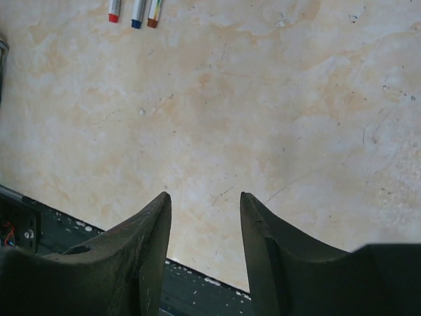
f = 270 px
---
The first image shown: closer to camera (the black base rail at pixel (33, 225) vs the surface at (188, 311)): the surface at (188, 311)
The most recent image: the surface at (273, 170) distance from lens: 254 mm
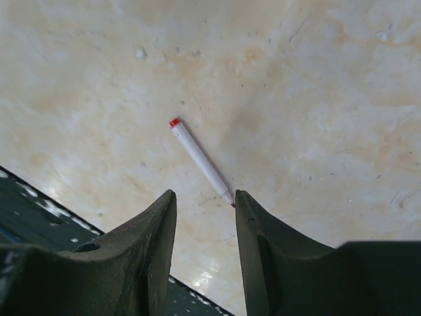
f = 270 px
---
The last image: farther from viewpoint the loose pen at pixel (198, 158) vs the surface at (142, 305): the loose pen at pixel (198, 158)
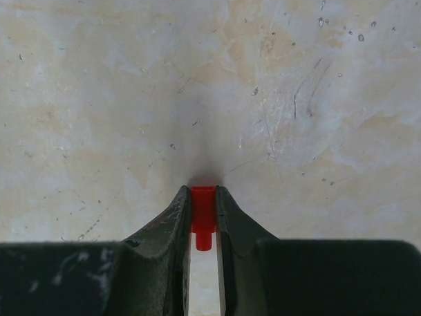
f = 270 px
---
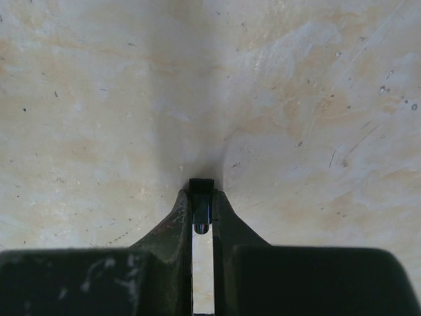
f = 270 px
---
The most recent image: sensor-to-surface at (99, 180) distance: 140 mm
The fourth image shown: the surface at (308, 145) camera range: 134 mm
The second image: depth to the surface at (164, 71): 209 mm
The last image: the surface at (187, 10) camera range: 96 mm
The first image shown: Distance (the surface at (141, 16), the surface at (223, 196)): 210 mm
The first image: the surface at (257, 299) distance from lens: 94 mm
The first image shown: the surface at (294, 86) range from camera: 236 mm
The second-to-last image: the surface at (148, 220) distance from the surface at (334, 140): 113 mm
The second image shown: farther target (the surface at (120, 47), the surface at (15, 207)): the surface at (15, 207)
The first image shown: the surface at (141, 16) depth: 289 mm
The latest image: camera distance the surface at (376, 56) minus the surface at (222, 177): -35 mm
